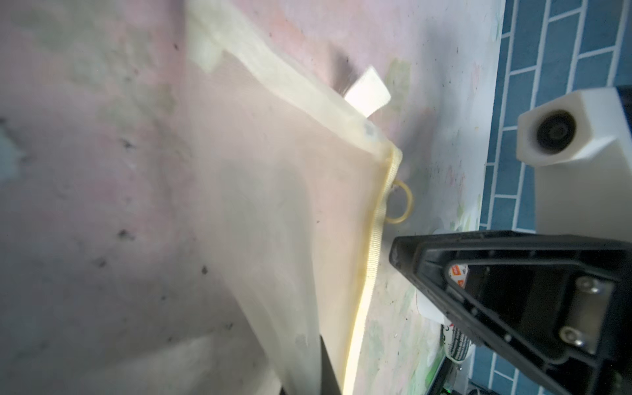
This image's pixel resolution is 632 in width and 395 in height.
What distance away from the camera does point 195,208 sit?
6.7 cm

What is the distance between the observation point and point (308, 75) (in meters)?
0.088

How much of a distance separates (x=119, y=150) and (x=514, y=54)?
2.074 ft

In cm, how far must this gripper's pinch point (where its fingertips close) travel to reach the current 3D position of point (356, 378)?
8.7

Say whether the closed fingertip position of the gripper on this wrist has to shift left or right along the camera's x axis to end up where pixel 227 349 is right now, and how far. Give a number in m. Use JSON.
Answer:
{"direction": "left", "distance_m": 0.030}

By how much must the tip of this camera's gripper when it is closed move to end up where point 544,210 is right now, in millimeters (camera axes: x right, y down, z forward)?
(126, -51, 24)

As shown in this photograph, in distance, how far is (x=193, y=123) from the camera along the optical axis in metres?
0.064

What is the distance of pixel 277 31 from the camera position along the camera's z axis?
0.078m

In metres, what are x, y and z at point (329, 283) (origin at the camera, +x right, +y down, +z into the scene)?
(0.010, 0.034, 0.114)

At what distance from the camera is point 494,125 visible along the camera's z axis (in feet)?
1.520

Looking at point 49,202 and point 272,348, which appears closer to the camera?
point 49,202

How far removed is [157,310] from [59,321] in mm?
19

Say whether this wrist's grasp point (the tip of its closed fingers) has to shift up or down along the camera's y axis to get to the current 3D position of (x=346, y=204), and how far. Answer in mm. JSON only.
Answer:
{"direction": "up", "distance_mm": 54}

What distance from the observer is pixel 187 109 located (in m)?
0.063

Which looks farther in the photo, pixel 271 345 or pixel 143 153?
pixel 271 345

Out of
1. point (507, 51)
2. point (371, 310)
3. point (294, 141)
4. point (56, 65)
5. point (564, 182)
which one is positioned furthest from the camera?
point (507, 51)

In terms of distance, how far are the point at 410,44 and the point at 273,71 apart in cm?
12.4

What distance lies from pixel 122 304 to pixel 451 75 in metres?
0.285

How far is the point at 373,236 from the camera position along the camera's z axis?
13.6 centimetres

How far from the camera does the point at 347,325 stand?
0.431 feet

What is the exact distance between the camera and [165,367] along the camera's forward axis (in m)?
0.067

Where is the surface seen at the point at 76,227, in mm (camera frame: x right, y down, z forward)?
(-53, 3, 51)

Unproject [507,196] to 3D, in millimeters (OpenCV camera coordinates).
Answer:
(422, -31, 471)

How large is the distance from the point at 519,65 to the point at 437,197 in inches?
16.08

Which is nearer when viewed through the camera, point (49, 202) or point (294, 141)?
point (49, 202)

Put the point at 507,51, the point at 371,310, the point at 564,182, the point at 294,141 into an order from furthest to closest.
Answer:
the point at 507,51, the point at 371,310, the point at 564,182, the point at 294,141

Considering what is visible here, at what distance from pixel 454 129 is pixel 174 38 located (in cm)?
27.5
